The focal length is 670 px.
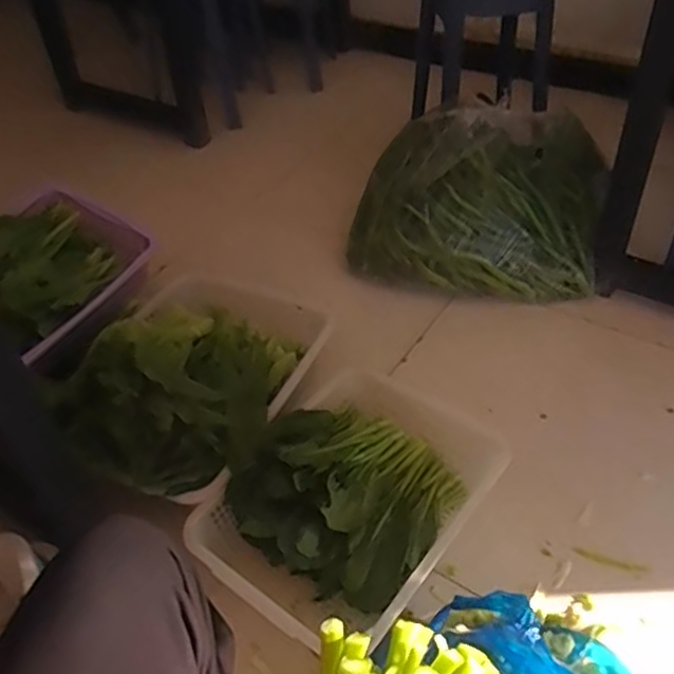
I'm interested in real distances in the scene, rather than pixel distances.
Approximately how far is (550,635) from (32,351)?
809mm

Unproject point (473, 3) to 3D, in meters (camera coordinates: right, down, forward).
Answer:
(0.291, -0.709, 1.431)

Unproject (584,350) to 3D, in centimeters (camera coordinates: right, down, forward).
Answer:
(43.3, 2.3, 117.7)

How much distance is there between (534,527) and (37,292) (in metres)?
0.833

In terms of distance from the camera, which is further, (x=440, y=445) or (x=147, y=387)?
(x=440, y=445)

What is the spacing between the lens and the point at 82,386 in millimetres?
944

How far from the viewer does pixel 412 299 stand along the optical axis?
1.310 meters

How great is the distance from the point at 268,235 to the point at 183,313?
43.2cm

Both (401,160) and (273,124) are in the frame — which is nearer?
(401,160)

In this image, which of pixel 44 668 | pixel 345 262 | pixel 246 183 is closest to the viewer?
pixel 44 668

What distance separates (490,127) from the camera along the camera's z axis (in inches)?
48.17

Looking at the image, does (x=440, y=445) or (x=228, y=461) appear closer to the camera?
(x=228, y=461)

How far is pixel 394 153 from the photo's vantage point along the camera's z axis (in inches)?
49.13

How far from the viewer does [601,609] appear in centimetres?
87.1

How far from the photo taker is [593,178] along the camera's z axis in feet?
4.151

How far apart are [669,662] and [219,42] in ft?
5.491

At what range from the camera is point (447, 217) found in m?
1.194

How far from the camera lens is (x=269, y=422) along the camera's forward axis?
96.5 centimetres

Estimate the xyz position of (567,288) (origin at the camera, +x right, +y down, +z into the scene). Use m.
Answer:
(0.424, -0.088, 1.237)

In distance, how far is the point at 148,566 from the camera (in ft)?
1.520

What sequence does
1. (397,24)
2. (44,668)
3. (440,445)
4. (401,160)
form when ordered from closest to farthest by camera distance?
(44,668)
(440,445)
(401,160)
(397,24)

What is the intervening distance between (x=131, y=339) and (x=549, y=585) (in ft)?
2.241

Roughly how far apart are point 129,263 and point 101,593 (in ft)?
2.536
